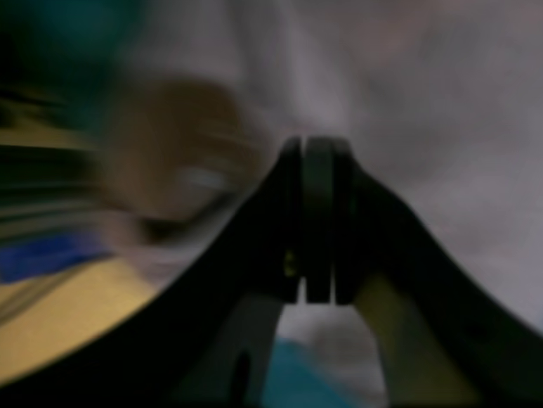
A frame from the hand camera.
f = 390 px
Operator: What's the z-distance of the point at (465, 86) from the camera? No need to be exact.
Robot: 0.16 meters
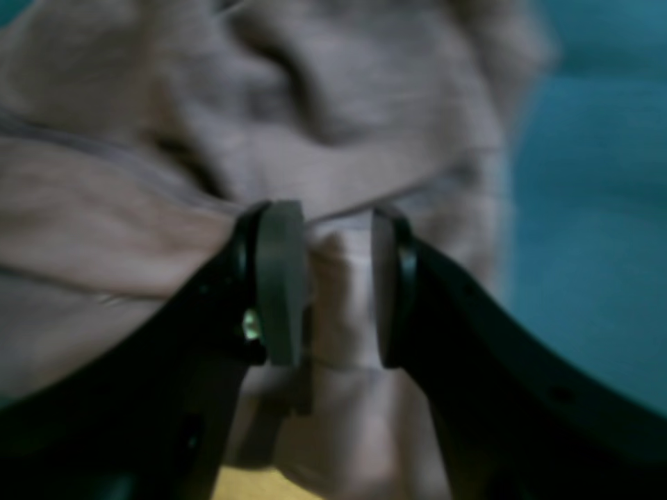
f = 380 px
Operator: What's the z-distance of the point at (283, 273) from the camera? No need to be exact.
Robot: 0.08 meters
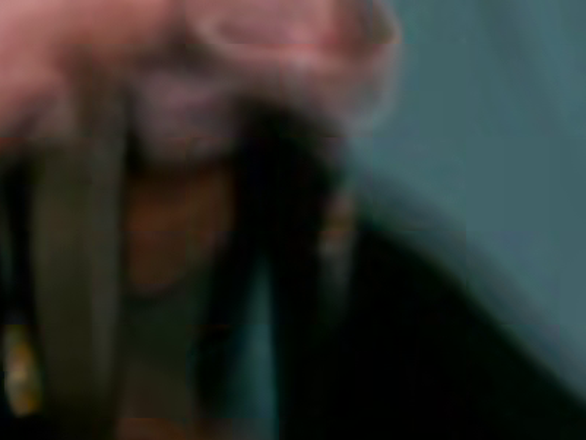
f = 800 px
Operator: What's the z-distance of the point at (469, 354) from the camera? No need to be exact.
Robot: 0.07 meters
